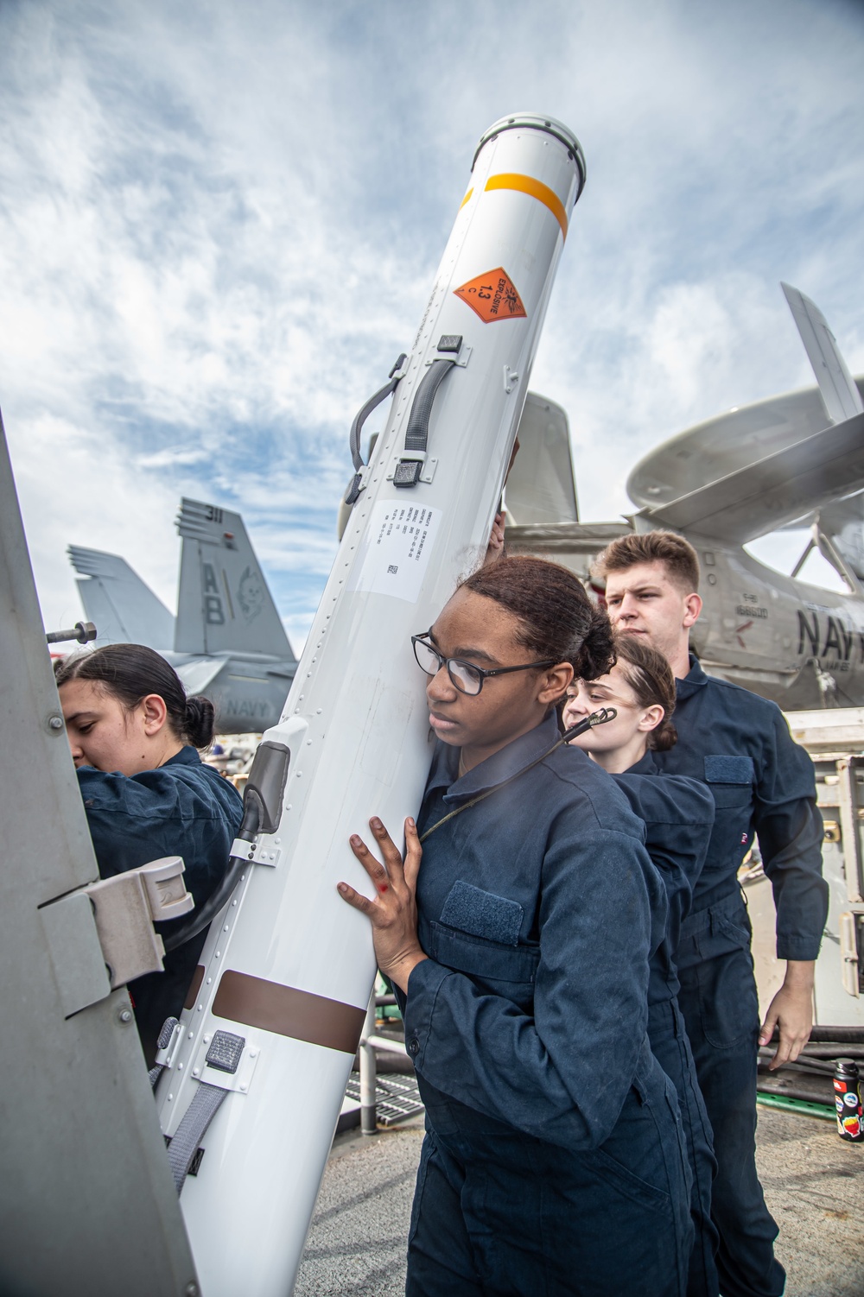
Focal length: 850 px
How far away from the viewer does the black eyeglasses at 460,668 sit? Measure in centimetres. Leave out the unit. 91.6
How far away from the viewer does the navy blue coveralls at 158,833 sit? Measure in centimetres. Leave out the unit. 89.9
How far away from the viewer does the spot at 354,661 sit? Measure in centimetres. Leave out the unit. 109.1
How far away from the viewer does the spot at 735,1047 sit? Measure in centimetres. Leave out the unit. 122.6
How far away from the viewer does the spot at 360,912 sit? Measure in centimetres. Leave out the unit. 97.0
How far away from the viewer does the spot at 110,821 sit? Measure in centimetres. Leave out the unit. 86.5
